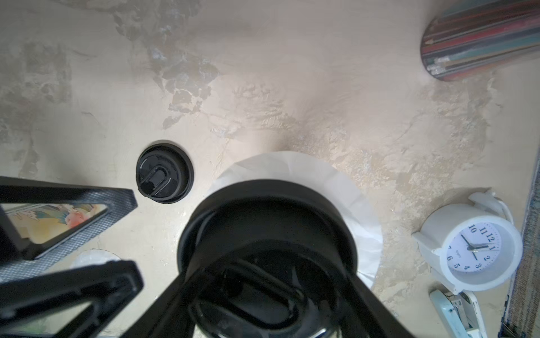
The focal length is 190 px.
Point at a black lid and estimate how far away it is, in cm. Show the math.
Pixel: (164, 163)
Edge pixels: (136, 173), (193, 173)
Size in pixels = 193 - 136 = 57 px
Real size: about 8.3 cm
Distance from the camera = focal length * real size / size in pixels = 190 * 8.3 / 57 = 27.7 cm
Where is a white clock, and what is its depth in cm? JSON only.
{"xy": [469, 242], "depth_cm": 26.7}
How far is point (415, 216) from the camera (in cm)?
29.2
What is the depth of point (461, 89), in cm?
26.1
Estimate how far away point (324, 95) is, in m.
0.27
